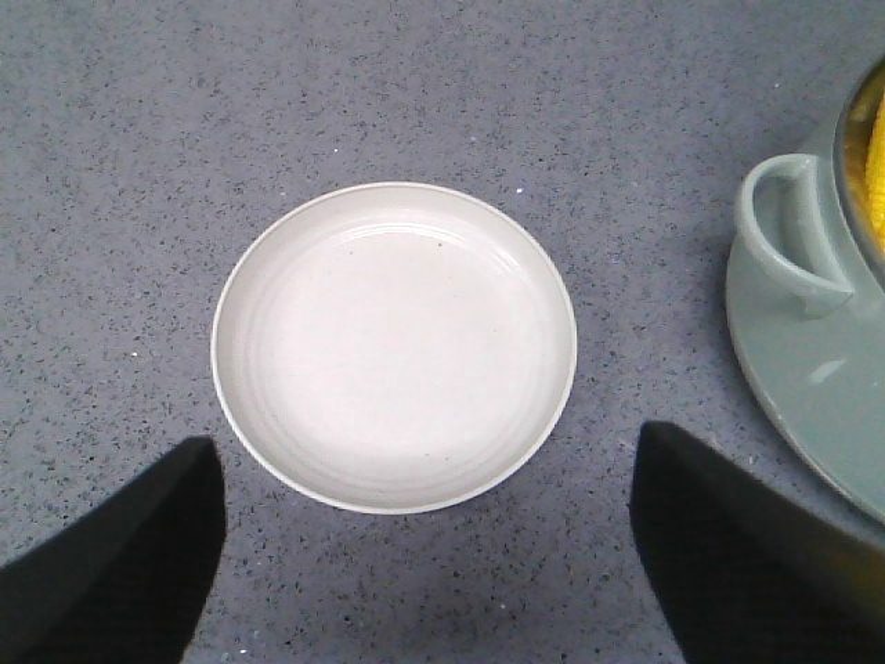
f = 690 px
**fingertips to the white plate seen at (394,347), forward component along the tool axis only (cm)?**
24.6

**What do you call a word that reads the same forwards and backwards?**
A palindrome

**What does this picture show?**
It shows an empty, round white dish on a speckled grey surface, with part of a grey-green container holding something yellow at the right edge.

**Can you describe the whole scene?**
A shallow, off-white round dish sits empty on a dark grey speckled surface. On the right, partly out of view, is a pale grey-green container with a handle and something bright yellow and bumpy inside. Two dark, blurry gripper fingers reach in from the bottom corners.

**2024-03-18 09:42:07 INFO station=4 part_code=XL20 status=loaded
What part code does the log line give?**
The part code is XL20.

